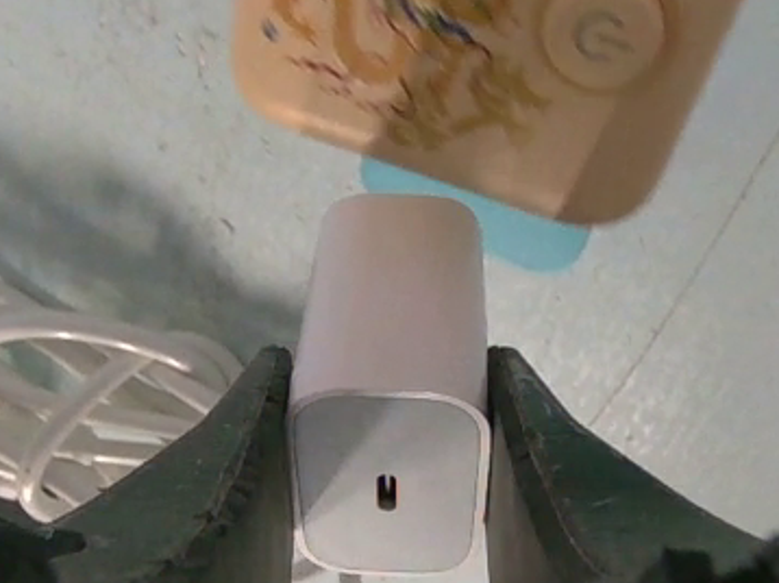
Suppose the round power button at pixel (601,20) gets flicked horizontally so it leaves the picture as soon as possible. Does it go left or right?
right
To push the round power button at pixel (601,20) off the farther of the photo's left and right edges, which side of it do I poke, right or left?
right
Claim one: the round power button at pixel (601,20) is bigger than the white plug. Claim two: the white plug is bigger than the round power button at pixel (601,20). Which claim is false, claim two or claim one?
claim one
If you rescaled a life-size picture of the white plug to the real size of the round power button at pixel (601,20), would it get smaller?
yes
